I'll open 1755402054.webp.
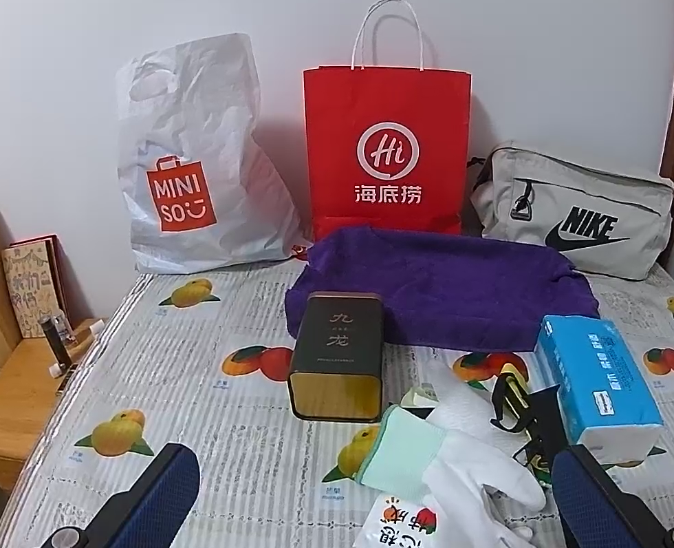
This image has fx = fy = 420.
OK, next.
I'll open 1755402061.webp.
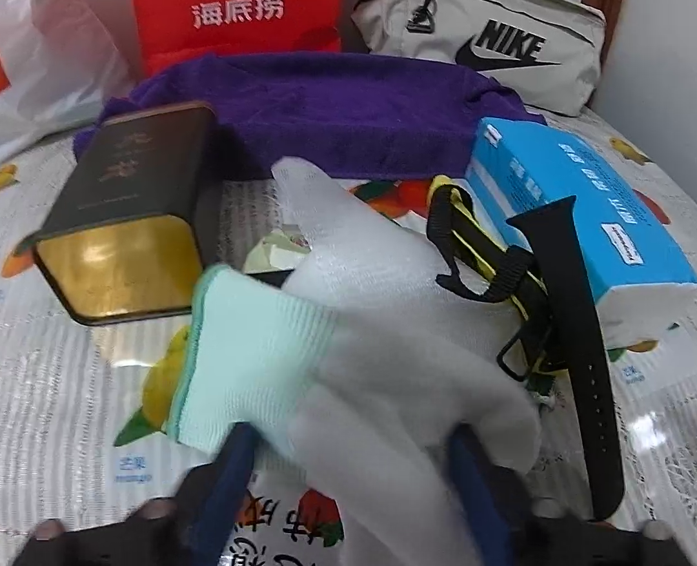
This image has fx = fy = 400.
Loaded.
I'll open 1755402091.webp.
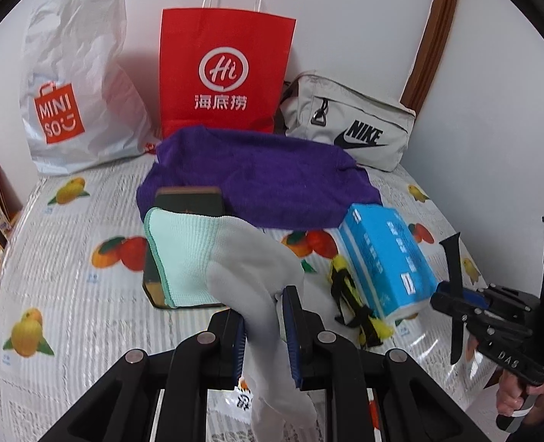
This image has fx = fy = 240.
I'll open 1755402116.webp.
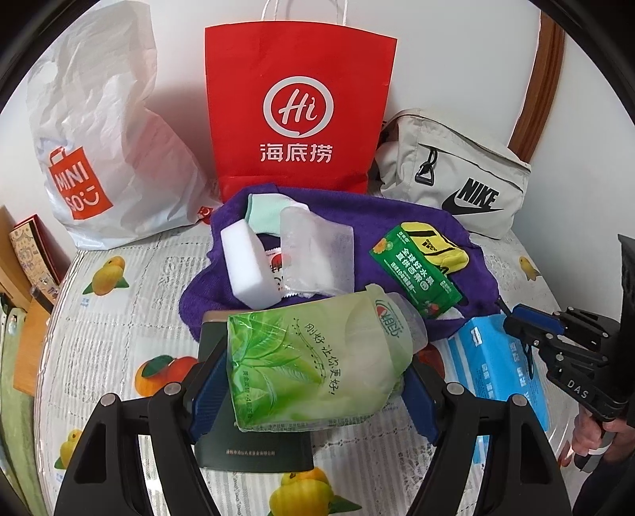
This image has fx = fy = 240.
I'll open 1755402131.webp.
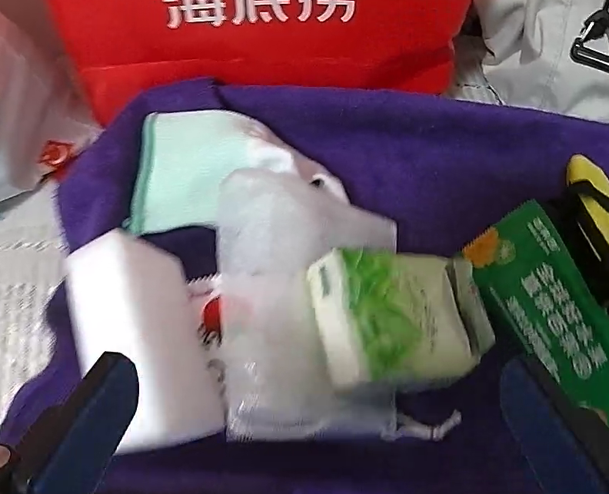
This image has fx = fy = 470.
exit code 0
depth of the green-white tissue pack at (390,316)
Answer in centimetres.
17.5
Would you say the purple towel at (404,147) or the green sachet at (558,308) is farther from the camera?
purple towel
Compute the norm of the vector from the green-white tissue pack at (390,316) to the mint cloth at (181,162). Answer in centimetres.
12.7
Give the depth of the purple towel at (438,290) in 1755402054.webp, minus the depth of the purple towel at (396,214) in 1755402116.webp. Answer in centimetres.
18.6
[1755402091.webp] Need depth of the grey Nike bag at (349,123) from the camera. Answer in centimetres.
45.8
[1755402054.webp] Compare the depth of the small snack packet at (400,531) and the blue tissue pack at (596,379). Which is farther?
blue tissue pack
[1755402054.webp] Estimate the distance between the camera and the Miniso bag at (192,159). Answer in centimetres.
49.1
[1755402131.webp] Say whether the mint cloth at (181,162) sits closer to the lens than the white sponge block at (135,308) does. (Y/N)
N.
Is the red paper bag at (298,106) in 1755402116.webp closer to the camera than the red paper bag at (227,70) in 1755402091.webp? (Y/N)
Y.
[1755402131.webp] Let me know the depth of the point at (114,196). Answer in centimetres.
21.8
